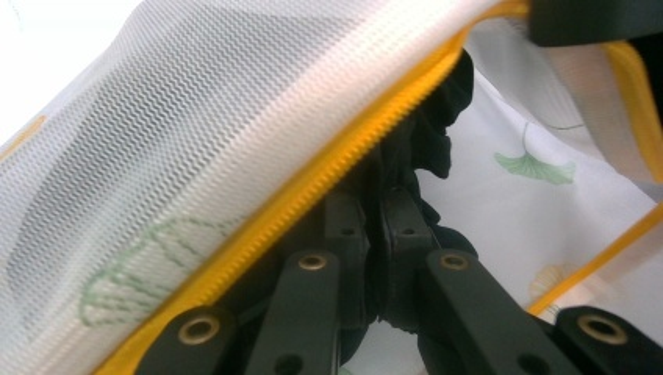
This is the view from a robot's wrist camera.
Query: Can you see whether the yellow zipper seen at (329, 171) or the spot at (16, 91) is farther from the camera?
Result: spot at (16, 91)
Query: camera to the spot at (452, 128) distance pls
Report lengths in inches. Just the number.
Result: 9.6
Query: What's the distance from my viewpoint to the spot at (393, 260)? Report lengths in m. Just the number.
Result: 0.076
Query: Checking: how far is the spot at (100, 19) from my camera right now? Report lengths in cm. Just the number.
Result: 20.1
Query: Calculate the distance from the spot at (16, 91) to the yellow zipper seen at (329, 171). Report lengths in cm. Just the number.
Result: 17.7
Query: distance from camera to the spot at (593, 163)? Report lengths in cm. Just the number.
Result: 27.6
